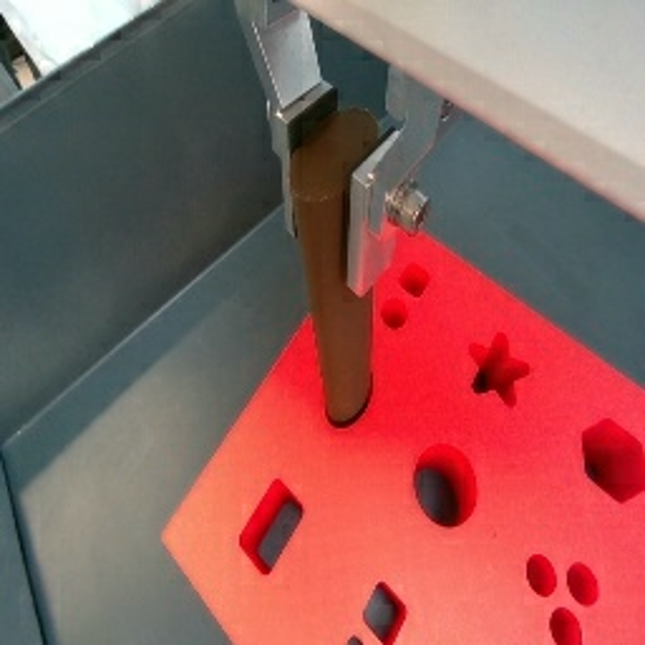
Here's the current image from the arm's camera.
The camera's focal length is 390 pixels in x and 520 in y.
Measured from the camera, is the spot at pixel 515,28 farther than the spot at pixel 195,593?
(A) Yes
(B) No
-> B
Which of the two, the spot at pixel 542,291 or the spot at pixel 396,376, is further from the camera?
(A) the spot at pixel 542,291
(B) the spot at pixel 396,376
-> A
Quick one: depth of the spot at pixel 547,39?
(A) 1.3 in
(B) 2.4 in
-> B
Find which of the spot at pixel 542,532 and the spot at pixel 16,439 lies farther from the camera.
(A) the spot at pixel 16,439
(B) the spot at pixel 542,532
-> A
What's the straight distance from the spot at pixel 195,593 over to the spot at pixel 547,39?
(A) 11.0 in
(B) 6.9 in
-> A
